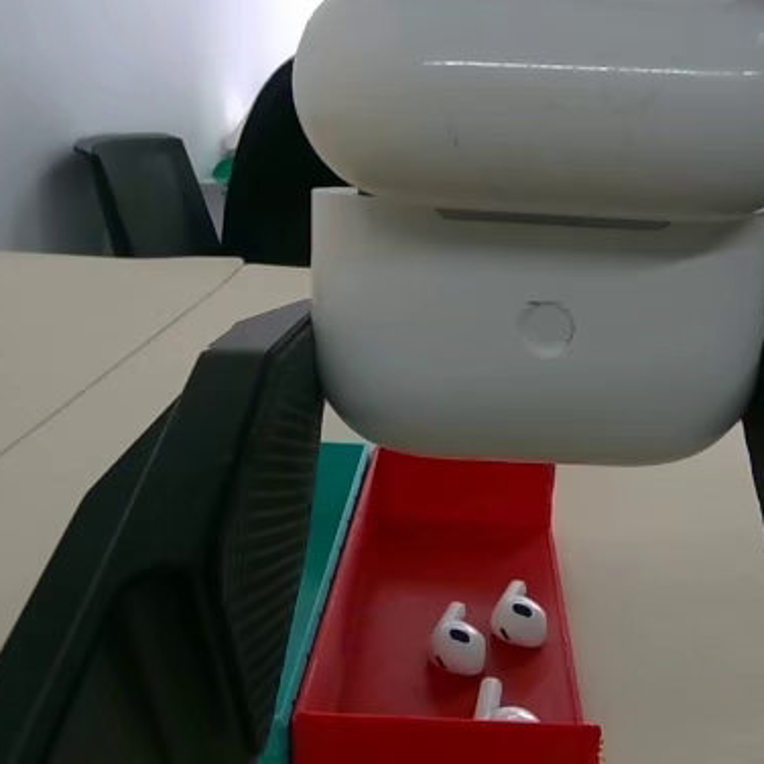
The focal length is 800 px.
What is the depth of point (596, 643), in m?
0.27
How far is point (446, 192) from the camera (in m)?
0.08
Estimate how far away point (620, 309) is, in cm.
8.3
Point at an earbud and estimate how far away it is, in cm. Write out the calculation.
Pixel: (456, 641)
Opposite edges: (431, 639), (484, 639)
Size in the image = 484 - 431 = 53 px
True size ~ 1.6 cm
Depth = focal length * true size / size in the image = 800 * 1.6 / 53 = 24.2 cm
